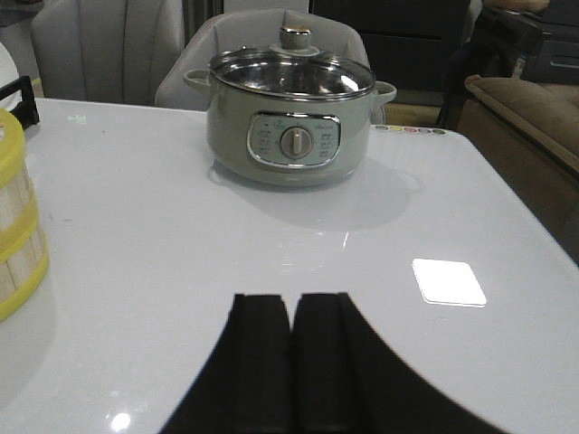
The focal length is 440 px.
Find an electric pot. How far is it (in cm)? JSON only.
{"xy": [292, 104], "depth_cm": 55.1}
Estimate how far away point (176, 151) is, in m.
0.713
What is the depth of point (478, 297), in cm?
47.3
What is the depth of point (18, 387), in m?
0.343
